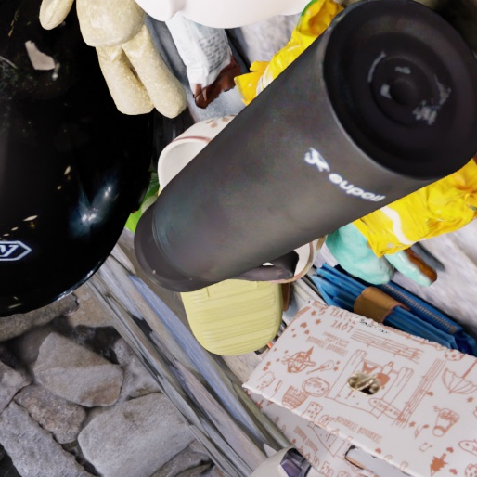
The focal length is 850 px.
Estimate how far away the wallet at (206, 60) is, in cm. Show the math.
Edge pixels: (181, 16), (229, 115)
Real size: about 7.5 cm
Size in pixels = sqrt((229 - 181)^2 + (115 - 16)^2) = 110 px
Distance from the camera = focal length * real size / size in pixels = 850 * 7.5 / 110 = 58.0 cm
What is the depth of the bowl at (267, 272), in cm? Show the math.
Edge pixels: (181, 133), (293, 281)
Real size: about 11.5 cm
Size in pixels = sqrt((293 - 181)^2 + (281 - 133)^2) = 186 px
Distance from the camera = focal length * real size / size in pixels = 850 * 11.5 / 186 = 52.6 cm
